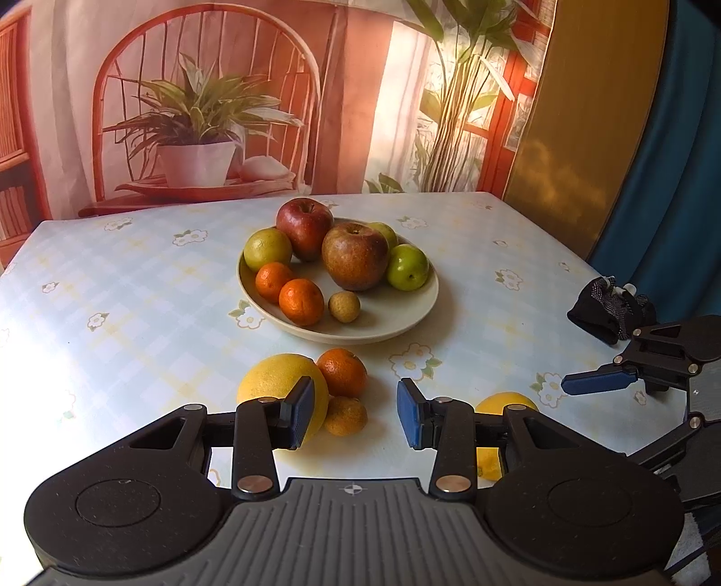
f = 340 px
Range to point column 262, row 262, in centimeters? 30
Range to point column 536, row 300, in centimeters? 37
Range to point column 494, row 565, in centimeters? 4
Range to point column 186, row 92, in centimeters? 42
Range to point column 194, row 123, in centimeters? 46
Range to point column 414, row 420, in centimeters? 11
